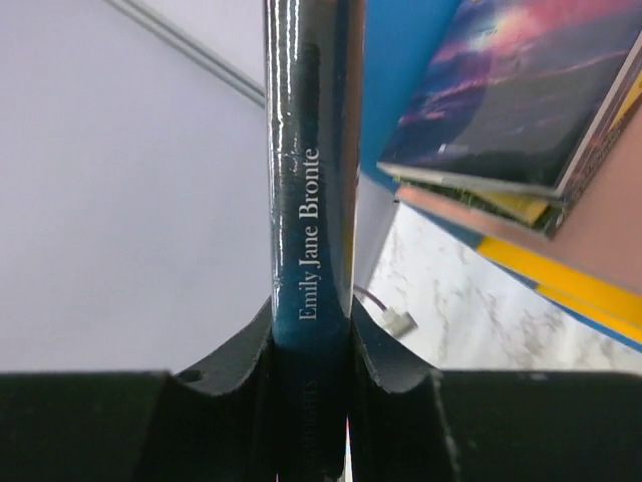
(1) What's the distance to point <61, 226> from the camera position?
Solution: 68.1 cm
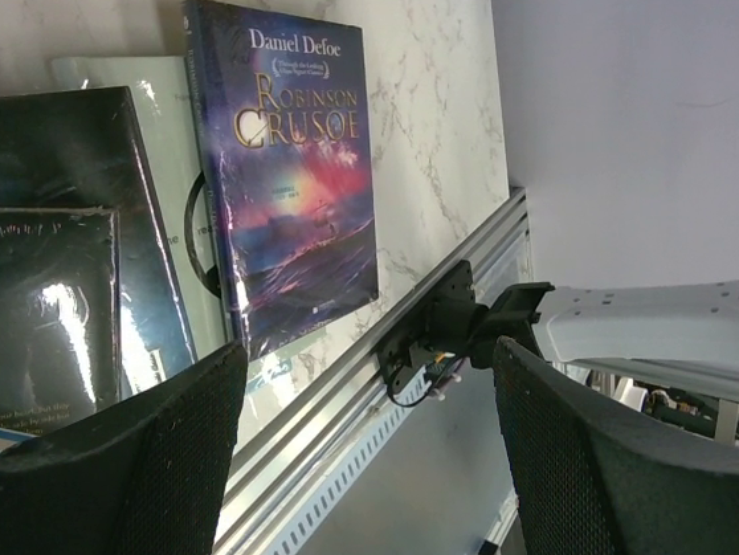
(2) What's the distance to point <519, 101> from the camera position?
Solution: 73.8 cm
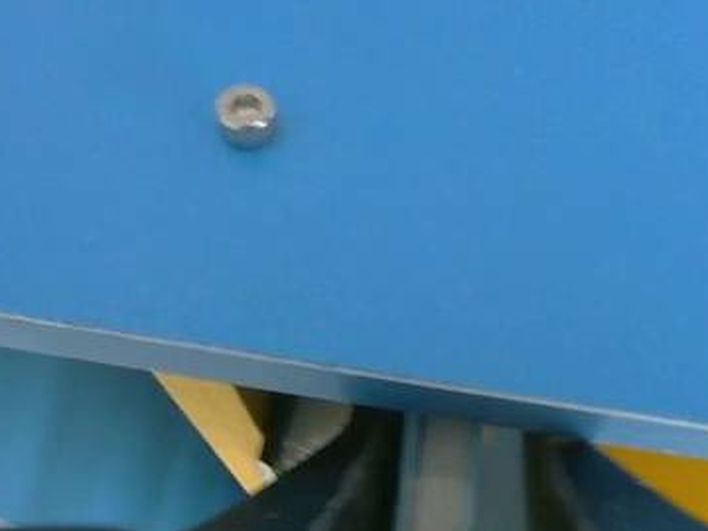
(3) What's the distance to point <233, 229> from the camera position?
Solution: 10.9 cm
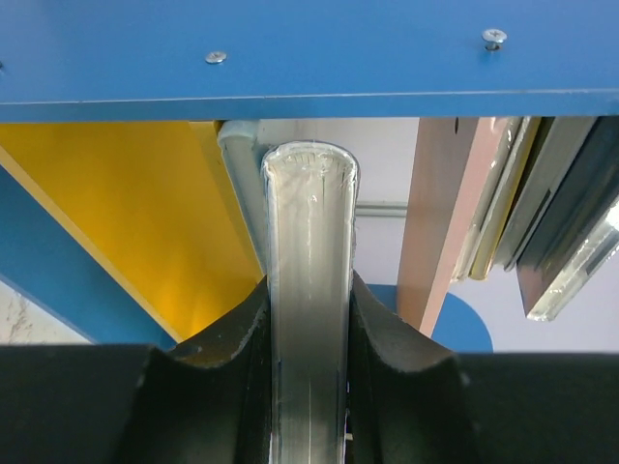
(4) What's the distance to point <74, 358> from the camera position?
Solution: 3.5 cm
